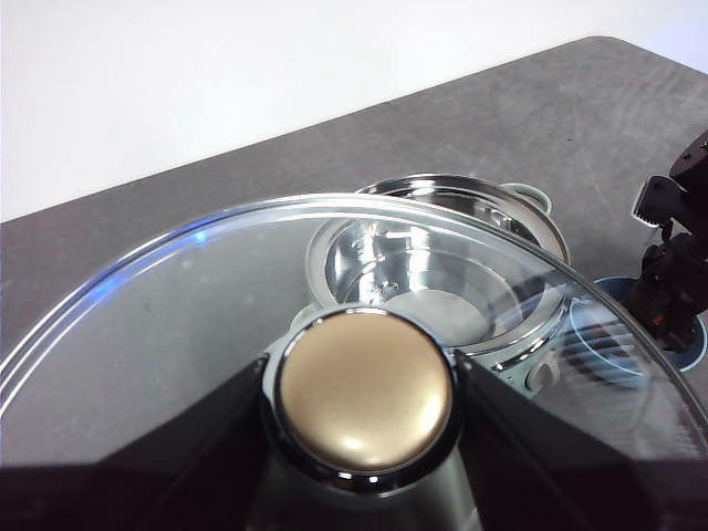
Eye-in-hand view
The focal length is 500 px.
In this picture, how far from the camera is the spot at pixel (294, 206) in inches?
7.7
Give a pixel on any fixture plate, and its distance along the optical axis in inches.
Not in frame
How far is the knob @ (365, 389) from me, looking through this camera in inches?
3.7
